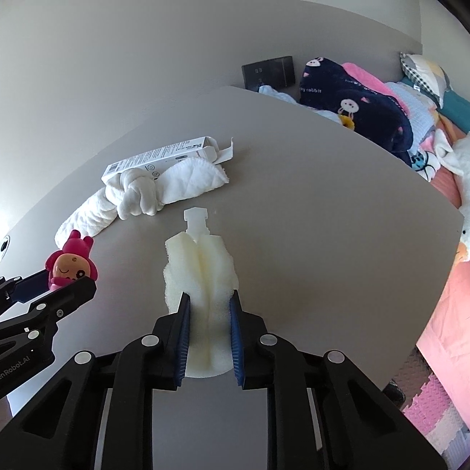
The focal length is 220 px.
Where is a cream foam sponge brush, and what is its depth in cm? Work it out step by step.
Location: (201, 275)
Opposite edges: (165, 295), (235, 290)
Size in pixels = sqrt((235 - 165)**2 + (295 - 290)**2) = 70 px
True size ~ 4.0 cm
Depth = focal length * true size / size in pixels = 220 * 4.0 / 70 = 12.6 cm
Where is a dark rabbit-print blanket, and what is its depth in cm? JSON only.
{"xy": [355, 105], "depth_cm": 31.8}
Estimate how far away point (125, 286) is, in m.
0.187
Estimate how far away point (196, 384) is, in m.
0.133
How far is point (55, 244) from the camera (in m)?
0.245
